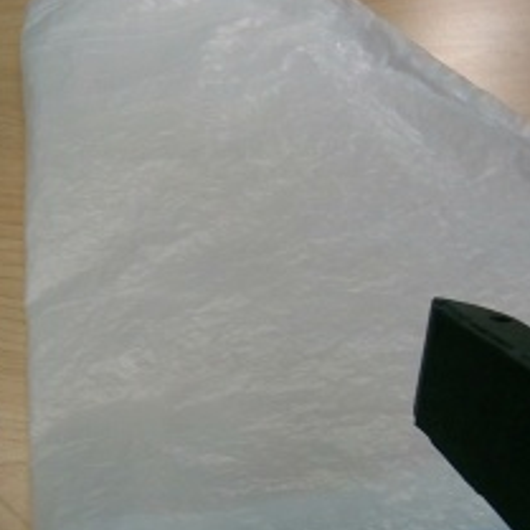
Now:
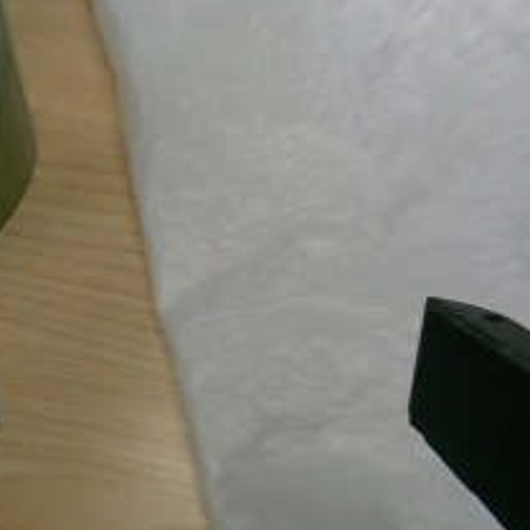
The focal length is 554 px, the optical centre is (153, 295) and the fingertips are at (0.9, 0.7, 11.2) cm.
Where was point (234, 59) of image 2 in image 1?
[121, 115]
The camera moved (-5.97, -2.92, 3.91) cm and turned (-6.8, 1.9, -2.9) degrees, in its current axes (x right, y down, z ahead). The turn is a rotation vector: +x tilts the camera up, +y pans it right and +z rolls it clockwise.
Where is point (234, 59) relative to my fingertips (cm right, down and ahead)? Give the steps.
Same point in image 1: (121, 115)
Lens distortion: small
Without the rotation = (121, 115) rotated by (6.8, -1.9, 2.9) degrees = (112, 37)
Shift in x = 112 - 234 = -122 px
Pixels from centre = 112 - 153 = -41 px
Depth = (focal length * move right - pixels from centre * move ahead) / shift = (554 * (-5.97) - (-41) * 3.91) / (-122) = (-3307.38 - (-160.31)) / (-122) = -3147.07 / (-122) = 25.8 cm
Right of the camera = (x - centre x) * depth / focal length = (234 - 153) * 25.8 / 554 = 3.8 cm
Down from the camera = (y - centre y) * depth / focal length = (59 - 295) * 25.8 / 554 = -11.0 cm
From the fingertips = (right, down, depth) - fingertips = (3.8, -11.0, 25.8) - (0.9, 0.7, 11.2) = (2.9, -11.7, 14.6) cm
Between the fingers? no
